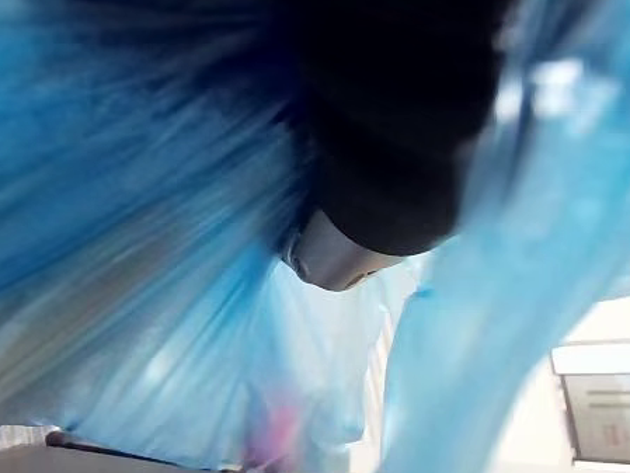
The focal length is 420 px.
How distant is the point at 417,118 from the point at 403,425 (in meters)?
0.064

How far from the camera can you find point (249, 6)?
68 mm

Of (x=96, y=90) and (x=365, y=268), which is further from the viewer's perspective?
(x=365, y=268)

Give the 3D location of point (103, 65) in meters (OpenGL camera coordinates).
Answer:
(-0.038, 0.031, -0.072)

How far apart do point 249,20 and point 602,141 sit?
0.216 ft

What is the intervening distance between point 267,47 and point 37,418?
0.110 metres

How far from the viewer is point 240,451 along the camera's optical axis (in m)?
0.154

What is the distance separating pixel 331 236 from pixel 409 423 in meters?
0.041

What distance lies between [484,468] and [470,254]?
0.045 metres

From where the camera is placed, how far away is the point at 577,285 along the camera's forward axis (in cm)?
8.4

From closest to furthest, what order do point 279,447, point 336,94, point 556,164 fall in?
point 336,94 < point 556,164 < point 279,447

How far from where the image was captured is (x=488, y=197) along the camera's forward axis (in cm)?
9.2

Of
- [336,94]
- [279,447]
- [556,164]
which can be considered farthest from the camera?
[279,447]

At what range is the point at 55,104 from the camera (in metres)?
0.074

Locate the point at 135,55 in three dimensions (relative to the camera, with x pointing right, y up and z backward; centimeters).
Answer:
(-3.2, 3.2, -7.2)

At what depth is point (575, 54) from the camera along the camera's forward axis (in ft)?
0.236

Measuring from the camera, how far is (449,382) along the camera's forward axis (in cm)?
8.6

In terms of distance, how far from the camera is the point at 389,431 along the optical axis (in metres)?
0.095

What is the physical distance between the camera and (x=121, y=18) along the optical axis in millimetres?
67

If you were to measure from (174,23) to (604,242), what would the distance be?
8.6 centimetres

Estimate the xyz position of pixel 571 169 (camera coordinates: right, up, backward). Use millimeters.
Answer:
(47, 13, -83)

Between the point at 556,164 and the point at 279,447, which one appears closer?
the point at 556,164

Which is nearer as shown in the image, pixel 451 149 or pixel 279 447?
pixel 451 149
